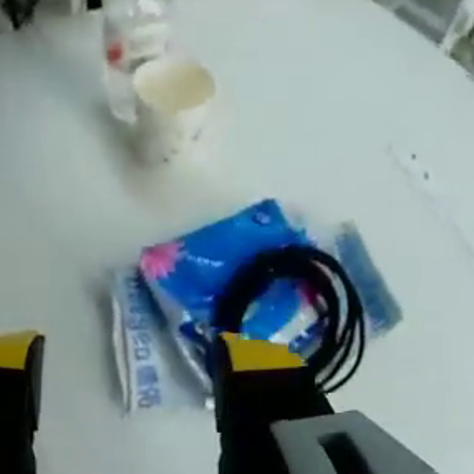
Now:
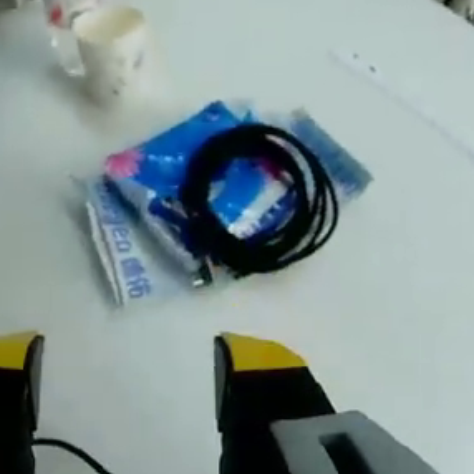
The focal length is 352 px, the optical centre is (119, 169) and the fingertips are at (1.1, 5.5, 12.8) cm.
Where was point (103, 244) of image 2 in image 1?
[122, 346]
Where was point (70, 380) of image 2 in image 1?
[67, 468]
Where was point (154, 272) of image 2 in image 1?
[168, 384]
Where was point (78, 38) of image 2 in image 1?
[138, 95]
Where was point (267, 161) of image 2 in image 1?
[306, 283]
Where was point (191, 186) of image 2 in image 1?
[227, 307]
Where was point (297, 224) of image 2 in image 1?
[321, 355]
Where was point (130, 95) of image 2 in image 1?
[180, 164]
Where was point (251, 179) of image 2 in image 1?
[287, 302]
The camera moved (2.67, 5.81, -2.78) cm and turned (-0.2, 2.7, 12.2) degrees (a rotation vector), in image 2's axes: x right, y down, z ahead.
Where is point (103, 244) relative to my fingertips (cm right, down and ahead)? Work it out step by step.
In image 1: (122, 346)
Lens distortion: too large to triangulate
Depth: about 22.3 cm
Right of the camera = (x - centre x) * depth / focal length = (103 - 119) * 22.3 / 352 = -1.0 cm
Down from the camera = (y - centre y) * depth / focal length = (244 - 169) * 22.3 / 352 = 4.8 cm
From the fingertips = (right, down, depth) - fingertips = (-1.0, 4.8, 22.3) - (1.1, 5.5, 12.8) = (-2.1, -0.7, 9.5) cm
Between the fingers? no
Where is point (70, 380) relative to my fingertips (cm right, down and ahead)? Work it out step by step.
In image 1: (67, 468)
Lens distortion: too large to triangulate
Depth: about 18.6 cm
Right of the camera: about -3.0 cm
Down from the camera: about 12.9 cm
From the fingertips = (right, down, depth) - fingertips = (-3.0, 12.9, 18.6) - (1.1, 5.5, 12.8) = (-4.1, 7.4, 5.8) cm
Between the fingers? no
